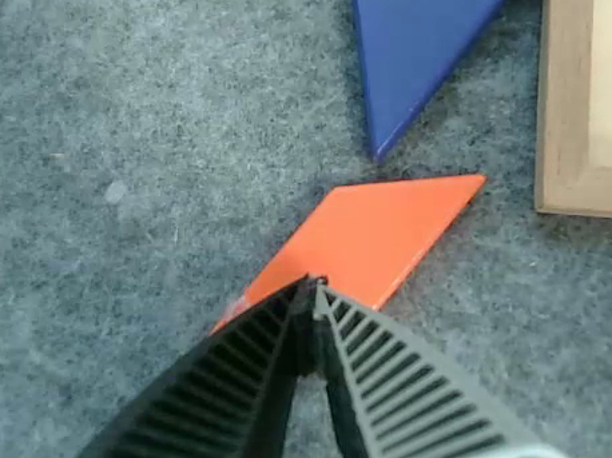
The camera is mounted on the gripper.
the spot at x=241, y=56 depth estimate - 15.1 centimeters
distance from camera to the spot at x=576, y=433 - 12.7 centimeters
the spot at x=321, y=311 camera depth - 11.3 centimeters
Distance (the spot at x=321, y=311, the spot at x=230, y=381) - 2.3 centimeters
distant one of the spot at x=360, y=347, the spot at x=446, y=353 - the spot at x=446, y=353
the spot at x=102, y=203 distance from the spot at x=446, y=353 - 9.0 centimeters
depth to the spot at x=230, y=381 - 9.8 centimeters
